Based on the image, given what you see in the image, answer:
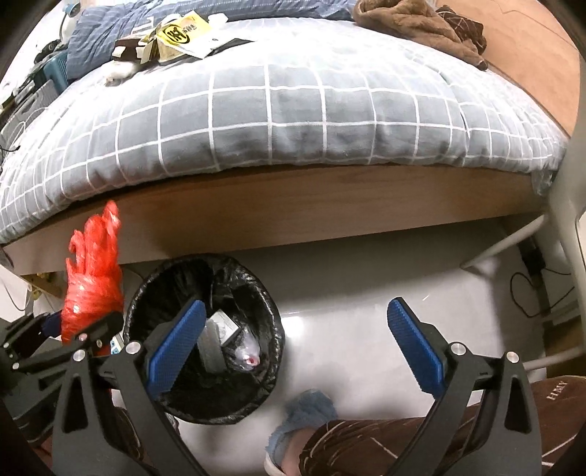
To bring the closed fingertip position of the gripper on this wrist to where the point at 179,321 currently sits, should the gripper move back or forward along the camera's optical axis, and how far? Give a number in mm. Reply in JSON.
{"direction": "back", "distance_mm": 45}

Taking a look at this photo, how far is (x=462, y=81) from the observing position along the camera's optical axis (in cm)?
20.5

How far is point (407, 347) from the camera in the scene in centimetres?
8.3

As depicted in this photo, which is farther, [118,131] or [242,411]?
[242,411]

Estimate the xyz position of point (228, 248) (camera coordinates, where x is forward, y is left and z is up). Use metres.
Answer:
(0.358, 0.115, -0.016)

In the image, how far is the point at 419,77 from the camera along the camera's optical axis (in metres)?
0.19

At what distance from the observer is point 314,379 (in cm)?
47.9

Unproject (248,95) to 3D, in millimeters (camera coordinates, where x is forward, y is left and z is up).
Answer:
(160, 42, 121)

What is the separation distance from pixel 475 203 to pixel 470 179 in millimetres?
110

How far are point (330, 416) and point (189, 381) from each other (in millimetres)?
319

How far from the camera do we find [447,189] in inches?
11.62

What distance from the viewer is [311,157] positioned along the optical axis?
0.20 metres

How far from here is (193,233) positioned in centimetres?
30.1

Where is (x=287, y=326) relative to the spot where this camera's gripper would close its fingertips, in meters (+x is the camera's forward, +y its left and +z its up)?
(0.409, 0.028, -0.184)

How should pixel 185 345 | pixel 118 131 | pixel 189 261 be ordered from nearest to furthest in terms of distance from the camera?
pixel 185 345 < pixel 118 131 < pixel 189 261

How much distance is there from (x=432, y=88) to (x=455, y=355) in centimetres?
26.5

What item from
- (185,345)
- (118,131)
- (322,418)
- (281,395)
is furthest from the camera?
(281,395)

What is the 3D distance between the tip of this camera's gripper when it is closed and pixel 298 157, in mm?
128

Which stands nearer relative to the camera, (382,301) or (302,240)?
(302,240)

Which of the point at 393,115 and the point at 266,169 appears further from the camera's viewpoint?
the point at 266,169

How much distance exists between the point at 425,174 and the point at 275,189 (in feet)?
0.65

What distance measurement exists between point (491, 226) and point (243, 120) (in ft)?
3.48

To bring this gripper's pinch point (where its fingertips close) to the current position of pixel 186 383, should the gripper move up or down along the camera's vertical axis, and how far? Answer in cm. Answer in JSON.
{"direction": "down", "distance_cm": 24.1}

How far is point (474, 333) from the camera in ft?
1.72

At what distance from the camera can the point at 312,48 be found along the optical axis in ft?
0.70

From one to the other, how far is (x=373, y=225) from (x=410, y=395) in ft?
1.63

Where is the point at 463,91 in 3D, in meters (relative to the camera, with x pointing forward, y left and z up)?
(0.191, -0.222, 0.198)
